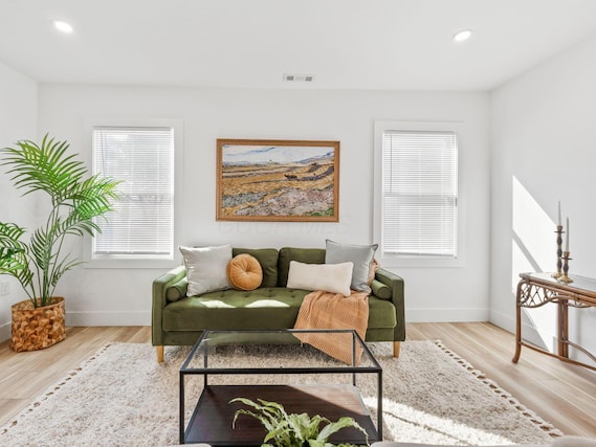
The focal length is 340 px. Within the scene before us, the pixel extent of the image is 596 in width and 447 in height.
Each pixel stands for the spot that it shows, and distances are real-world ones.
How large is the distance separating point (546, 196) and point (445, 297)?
139 cm

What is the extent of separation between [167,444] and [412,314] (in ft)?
9.19

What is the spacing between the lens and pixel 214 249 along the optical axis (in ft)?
10.1

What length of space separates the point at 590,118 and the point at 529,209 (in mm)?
890

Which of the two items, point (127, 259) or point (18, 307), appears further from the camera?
point (127, 259)

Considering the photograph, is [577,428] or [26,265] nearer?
[577,428]

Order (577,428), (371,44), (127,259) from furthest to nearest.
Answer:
(127,259)
(371,44)
(577,428)

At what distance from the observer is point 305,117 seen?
3644mm

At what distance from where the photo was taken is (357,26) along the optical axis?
8.11 feet

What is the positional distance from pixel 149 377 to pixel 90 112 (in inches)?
109

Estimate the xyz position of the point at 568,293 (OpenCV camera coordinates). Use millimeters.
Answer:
(1831, 477, 2359)

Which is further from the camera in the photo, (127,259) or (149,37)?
(127,259)

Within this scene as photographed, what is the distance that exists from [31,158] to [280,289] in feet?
7.93

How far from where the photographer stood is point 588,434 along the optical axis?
72.9 inches

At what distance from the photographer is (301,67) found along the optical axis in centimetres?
311

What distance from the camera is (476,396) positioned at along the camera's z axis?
219cm

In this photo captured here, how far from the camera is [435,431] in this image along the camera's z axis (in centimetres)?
183

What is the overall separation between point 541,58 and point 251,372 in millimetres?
3467

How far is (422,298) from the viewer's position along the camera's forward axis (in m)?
3.74

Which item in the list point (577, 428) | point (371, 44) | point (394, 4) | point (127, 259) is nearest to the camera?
point (577, 428)

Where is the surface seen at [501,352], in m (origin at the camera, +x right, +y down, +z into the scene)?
(1.73, 1.10, 2.95)

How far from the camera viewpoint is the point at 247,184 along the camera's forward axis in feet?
11.7

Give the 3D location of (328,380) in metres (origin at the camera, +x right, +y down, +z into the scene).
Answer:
(0.21, 1.11, 2.37)
